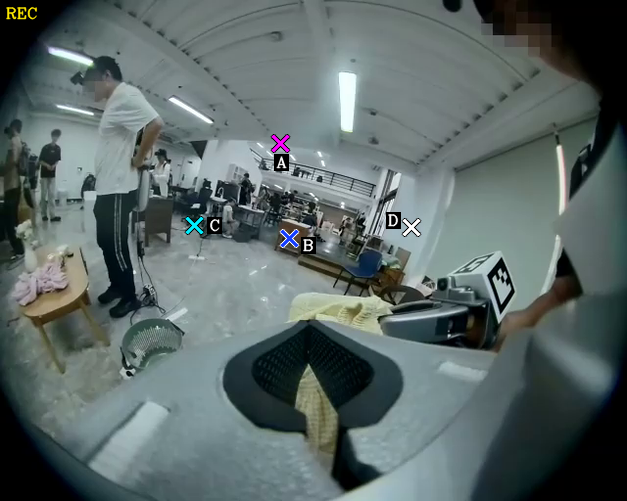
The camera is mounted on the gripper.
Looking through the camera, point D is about 2.60 m away.
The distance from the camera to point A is 3.30 m.
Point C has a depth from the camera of 3.30 m.
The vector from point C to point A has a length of 3.10 m.
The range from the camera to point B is 3.40 m.
